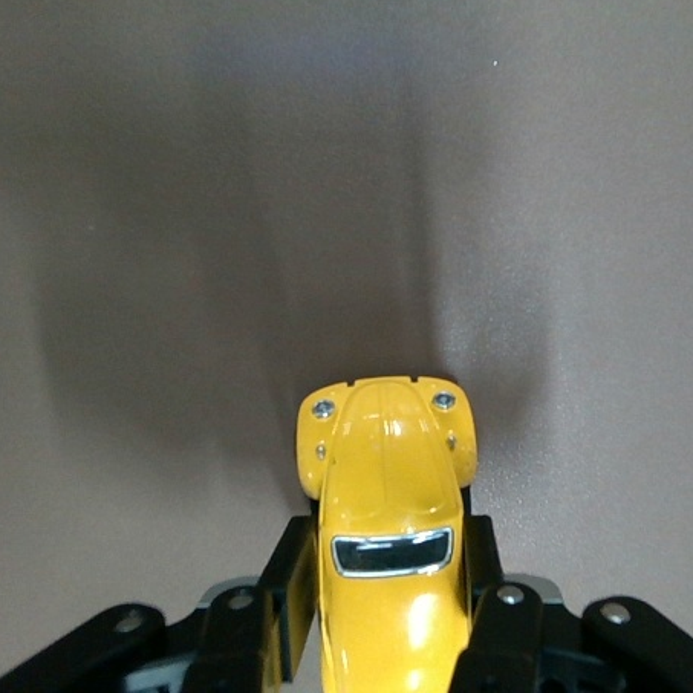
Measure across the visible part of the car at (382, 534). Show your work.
Actual size ≈ 3.3 cm
Edges: (317, 534), (462, 534)
Size in the image = 462 - 317 = 145 px
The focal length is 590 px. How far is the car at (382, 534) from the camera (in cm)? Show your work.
Depth = focal length * actual size / size in the image = 590 * 3.3 / 145 = 13.4 cm
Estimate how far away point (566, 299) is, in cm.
16.3
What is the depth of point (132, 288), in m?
0.155
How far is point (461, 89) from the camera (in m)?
0.152
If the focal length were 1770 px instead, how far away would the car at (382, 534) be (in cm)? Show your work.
Depth = focal length * actual size / size in the image = 1770 * 3.3 / 145 = 40.3 cm
